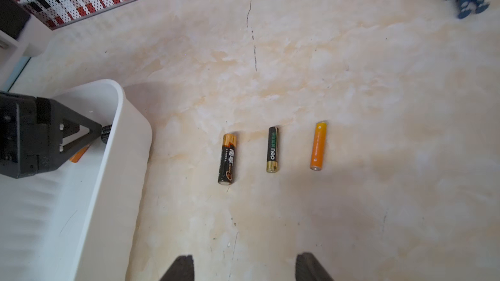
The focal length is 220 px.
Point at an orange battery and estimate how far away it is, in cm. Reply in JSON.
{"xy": [322, 125], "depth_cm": 20.5}
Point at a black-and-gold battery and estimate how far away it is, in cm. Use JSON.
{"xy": [228, 156], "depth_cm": 22.0}
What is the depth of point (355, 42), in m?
0.24
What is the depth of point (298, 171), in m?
0.20
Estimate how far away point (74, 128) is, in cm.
24.5
